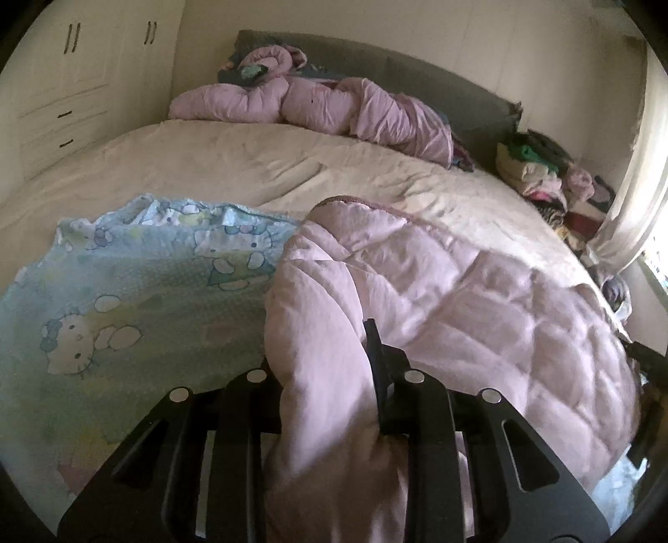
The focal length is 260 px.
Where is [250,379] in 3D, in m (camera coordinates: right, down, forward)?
(-0.027, 0.037, 0.076)

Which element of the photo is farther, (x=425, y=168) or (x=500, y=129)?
(x=500, y=129)

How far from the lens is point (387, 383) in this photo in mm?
78

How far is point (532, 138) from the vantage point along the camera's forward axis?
103.7 cm

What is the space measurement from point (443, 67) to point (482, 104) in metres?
0.37

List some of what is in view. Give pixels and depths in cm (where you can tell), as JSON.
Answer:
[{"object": "curtain", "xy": [635, 209]}, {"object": "cream cover", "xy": [259, 159], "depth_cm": 58.8}, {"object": "grey headboard", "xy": [418, 71], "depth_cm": 121.5}, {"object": "pink quilted comforter", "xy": [480, 318]}]

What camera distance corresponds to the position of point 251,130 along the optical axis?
0.83 metres

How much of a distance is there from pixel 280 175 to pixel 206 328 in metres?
0.41

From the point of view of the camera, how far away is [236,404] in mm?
64

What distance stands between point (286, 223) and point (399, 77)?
153.2cm

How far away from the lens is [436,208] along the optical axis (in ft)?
1.80

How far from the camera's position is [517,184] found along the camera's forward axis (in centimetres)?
114.2

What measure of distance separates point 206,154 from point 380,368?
2.249 feet

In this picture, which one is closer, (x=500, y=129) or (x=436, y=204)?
(x=436, y=204)

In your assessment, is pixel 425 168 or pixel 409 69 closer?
pixel 425 168

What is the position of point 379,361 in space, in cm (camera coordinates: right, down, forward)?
(1.7, 3.4, 8.7)

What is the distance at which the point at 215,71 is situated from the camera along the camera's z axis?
1657mm

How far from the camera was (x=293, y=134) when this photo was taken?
2.863 feet
